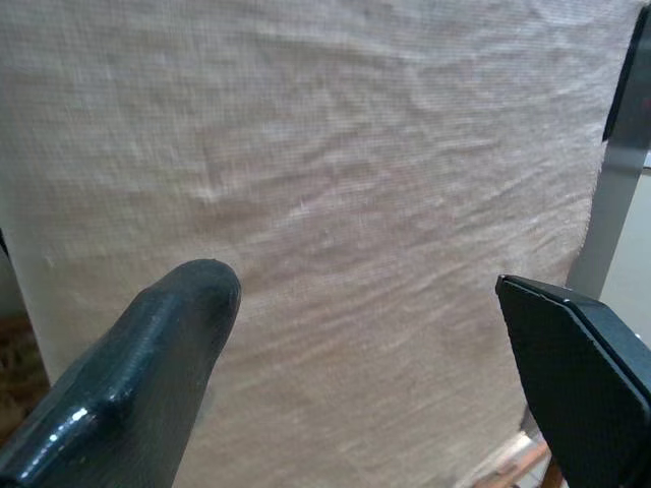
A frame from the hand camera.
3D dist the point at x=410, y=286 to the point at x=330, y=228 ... 6cm
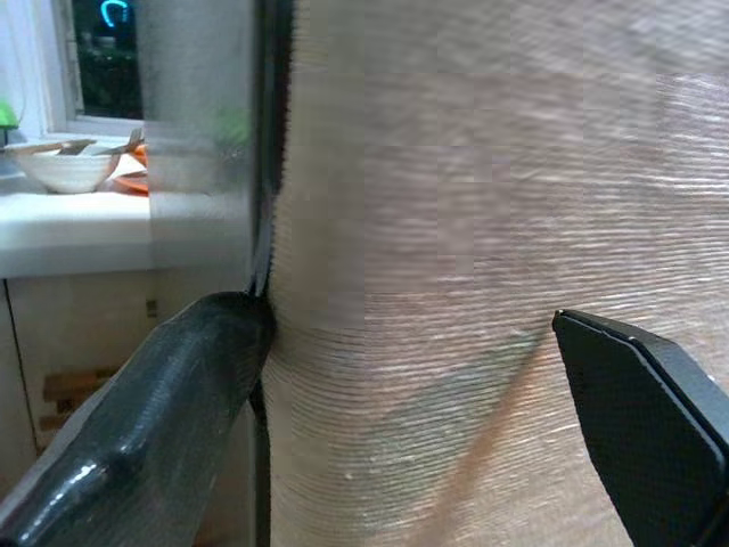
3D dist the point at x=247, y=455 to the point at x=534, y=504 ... 8cm
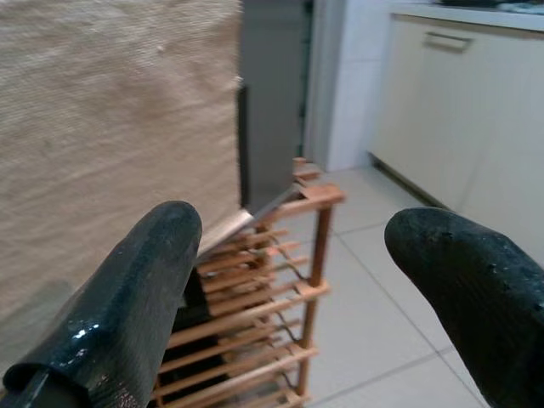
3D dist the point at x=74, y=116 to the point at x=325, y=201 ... 29cm
